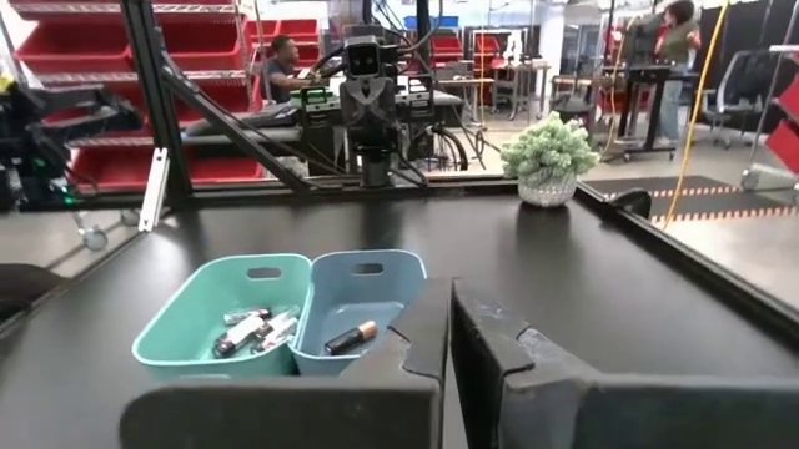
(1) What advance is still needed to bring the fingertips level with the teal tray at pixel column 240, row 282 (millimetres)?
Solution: 305 mm.
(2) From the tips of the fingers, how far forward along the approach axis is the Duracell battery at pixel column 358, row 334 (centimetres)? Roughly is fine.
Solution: 21 cm.
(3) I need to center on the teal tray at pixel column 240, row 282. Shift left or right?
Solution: Left.
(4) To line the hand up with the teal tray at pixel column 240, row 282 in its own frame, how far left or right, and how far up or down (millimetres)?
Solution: 195 mm left / 161 mm down.
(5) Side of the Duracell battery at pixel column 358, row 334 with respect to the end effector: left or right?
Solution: Left.
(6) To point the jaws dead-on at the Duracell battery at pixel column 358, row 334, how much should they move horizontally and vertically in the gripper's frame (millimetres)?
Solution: 52 mm left / 163 mm down.
